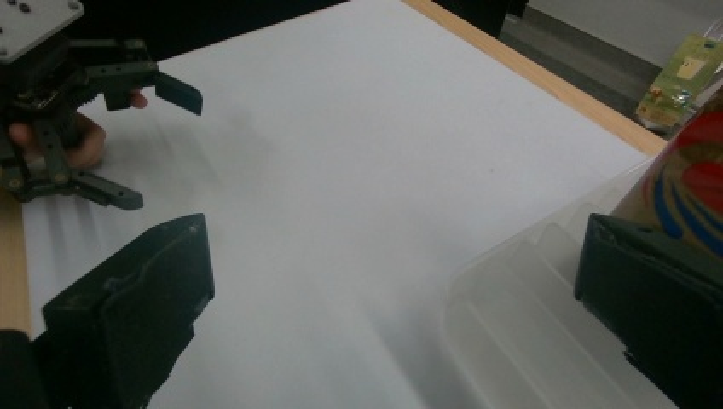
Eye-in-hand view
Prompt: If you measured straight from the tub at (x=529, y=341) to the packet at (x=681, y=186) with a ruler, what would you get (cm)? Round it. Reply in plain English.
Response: Best guess: 14 centimetres.

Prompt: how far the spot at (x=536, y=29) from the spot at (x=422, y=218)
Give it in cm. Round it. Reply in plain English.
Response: Around 173 centimetres.

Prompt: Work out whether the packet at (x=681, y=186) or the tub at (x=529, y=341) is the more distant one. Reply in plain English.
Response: Looks like the tub.

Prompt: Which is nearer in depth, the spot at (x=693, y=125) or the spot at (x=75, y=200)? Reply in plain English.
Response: Looks like the spot at (x=693, y=125).

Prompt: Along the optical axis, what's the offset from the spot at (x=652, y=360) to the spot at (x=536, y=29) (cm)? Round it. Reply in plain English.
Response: 159 centimetres behind.

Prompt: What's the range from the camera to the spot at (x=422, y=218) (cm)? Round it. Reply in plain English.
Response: Approximately 31 centimetres.

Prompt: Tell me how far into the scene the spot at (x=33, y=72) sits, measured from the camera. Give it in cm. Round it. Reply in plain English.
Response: 24 centimetres, roughly.

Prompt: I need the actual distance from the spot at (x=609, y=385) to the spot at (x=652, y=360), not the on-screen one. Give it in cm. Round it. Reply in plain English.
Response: About 21 centimetres.

